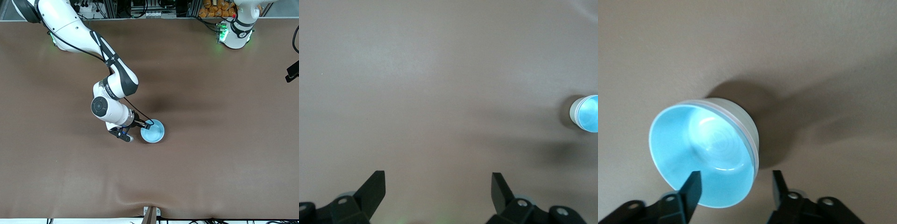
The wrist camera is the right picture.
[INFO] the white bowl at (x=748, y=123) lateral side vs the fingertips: Right.
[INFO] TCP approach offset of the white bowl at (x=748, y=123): 3 centimetres.
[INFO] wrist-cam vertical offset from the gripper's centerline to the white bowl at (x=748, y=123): 5 centimetres up.
